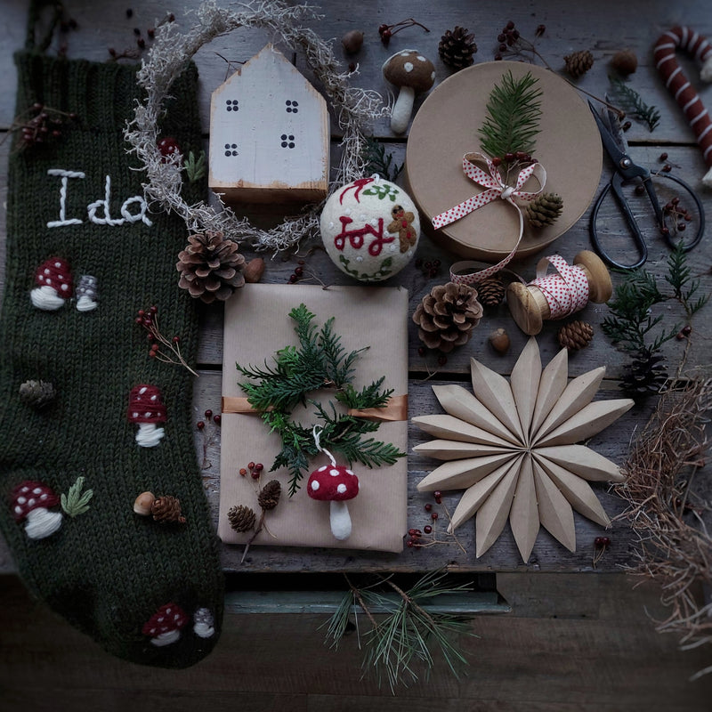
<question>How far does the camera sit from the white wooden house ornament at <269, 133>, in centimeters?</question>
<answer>63 cm, roughly.</answer>
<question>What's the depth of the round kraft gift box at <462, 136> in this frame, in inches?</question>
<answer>The camera is 26 in from the round kraft gift box at <462, 136>.</answer>
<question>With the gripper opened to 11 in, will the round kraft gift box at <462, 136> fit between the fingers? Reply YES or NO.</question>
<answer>YES</answer>
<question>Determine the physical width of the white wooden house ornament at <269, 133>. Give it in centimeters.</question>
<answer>Close to 9 cm.</answer>
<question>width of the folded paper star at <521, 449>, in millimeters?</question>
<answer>Best guess: 170 mm.</answer>
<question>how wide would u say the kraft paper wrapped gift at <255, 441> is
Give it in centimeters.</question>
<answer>Probably around 14 cm.</answer>
